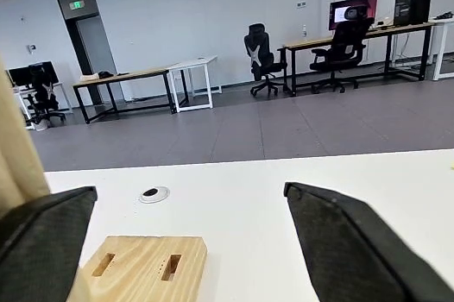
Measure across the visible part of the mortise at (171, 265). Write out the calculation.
Physical size ~ 2.9 cm
Edges: (166, 280), (176, 254)
Apparent size = sqrt((176 - 166)**2 + (280 - 254)**2) = 28 px
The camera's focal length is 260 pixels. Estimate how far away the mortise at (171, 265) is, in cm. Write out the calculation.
Distance = focal length * physical size / apparent size = 260 * 2.9 / 28 = 26.9 cm
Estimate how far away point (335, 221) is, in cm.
6.9
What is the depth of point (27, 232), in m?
0.06
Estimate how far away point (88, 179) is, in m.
0.55
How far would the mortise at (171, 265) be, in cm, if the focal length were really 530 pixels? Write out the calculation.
Distance = focal length * physical size / apparent size = 530 * 2.9 / 28 = 54.9 cm
